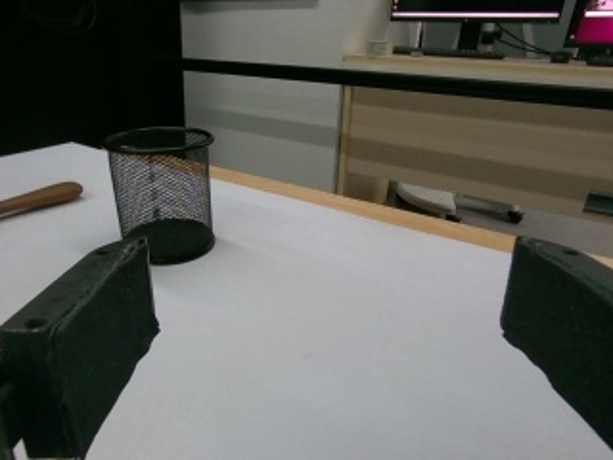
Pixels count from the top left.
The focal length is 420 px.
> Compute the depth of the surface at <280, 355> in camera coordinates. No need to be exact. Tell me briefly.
Relative to the camera, the surface at <280, 355> sits at a depth of 25 centimetres.
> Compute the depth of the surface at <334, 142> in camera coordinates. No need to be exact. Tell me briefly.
Relative to the camera, the surface at <334, 142> sits at a depth of 156 centimetres.
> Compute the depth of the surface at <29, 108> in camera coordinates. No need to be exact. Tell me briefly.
Relative to the camera, the surface at <29, 108> sits at a depth of 136 centimetres.
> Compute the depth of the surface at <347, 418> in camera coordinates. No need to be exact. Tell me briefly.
Relative to the camera, the surface at <347, 418> sits at a depth of 21 centimetres.
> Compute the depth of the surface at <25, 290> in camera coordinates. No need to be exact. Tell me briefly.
Relative to the camera, the surface at <25, 290> sits at a depth of 30 centimetres.
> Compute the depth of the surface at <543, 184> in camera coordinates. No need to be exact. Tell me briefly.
Relative to the camera, the surface at <543, 184> sits at a depth of 130 centimetres.
